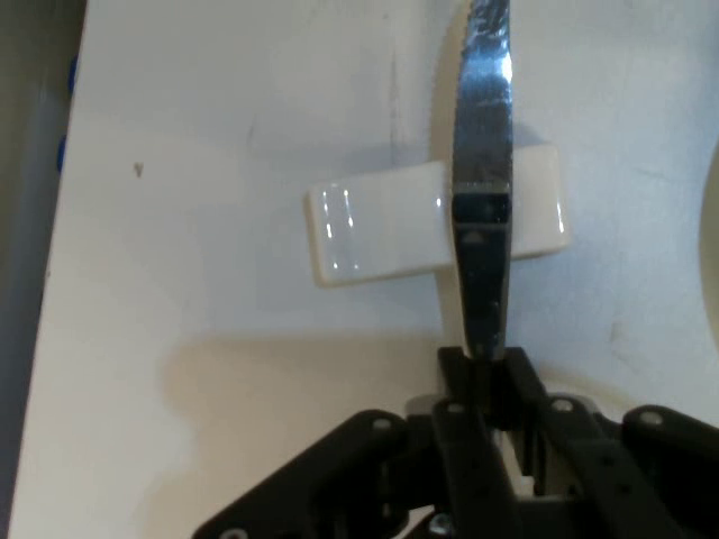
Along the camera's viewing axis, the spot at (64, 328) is 223 mm out.
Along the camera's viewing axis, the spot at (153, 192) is 220 mm out.
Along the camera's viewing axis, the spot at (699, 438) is 129 mm out.
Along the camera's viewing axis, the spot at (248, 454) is 215 mm out.
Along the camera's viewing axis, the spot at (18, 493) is 224 mm out.
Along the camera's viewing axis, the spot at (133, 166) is 221 mm out.
